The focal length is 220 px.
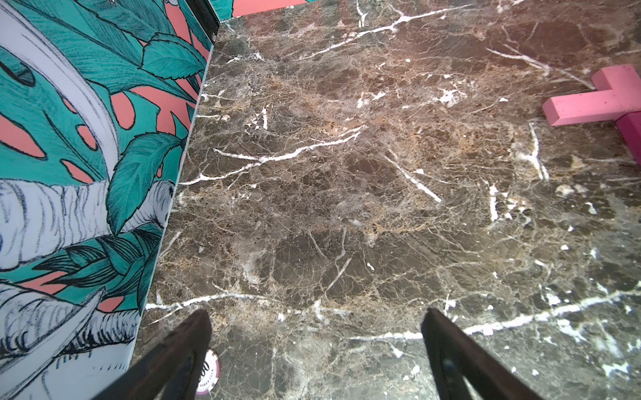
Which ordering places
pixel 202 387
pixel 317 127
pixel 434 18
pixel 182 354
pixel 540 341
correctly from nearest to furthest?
pixel 182 354 < pixel 540 341 < pixel 202 387 < pixel 317 127 < pixel 434 18

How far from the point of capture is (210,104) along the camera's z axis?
1.283ft

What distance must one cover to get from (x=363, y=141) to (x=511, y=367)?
0.862 ft

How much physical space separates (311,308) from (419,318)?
112mm

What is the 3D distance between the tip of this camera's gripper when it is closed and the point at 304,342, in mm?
175

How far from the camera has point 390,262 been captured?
0.250 metres

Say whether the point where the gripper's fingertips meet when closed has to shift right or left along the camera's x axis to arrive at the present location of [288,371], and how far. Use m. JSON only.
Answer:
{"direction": "left", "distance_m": 0.028}

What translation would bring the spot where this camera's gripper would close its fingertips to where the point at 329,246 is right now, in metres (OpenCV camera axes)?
(0.017, 0.009, 0.174)

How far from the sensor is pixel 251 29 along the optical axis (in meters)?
0.440

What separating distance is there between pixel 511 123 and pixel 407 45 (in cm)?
18.3

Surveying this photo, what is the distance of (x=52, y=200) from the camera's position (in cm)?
23.9

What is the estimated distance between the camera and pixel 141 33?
349mm

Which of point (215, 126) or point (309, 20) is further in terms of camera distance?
point (309, 20)

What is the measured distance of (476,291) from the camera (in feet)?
0.739

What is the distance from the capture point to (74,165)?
0.258 meters

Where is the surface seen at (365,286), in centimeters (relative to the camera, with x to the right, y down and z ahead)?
(5.6, 9.5, 24.6)

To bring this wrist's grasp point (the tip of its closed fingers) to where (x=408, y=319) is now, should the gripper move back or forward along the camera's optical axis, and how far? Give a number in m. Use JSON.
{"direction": "forward", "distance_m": 0.133}

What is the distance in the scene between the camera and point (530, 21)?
31.8cm

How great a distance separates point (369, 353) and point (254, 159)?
26.7 cm

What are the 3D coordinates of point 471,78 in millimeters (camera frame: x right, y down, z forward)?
(215, -149, 307)

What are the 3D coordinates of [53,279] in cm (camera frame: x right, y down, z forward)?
(-27.8, 8.5, 23.8)

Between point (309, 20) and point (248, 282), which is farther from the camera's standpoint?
point (309, 20)

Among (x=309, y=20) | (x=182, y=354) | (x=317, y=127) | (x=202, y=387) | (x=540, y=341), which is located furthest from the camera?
(x=309, y=20)

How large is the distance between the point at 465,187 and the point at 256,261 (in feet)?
0.863

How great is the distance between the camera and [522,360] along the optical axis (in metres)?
0.201

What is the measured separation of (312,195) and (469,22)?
344mm

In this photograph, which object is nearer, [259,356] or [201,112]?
[259,356]
